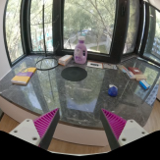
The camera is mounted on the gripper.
### Where along the depth axis is the mouse at (113, 90), counting from the camera? Round it. Tell me briefly.
Roughly 21 inches.

### Where along the depth axis is the flat white sheet at (95, 65), counting from the camera? Round it. Tell me briefly.
Roughly 34 inches.

### Where along the depth axis is the pink bottle at (81, 52), counting from the camera? Round it. Tell me briefly.
Roughly 31 inches.

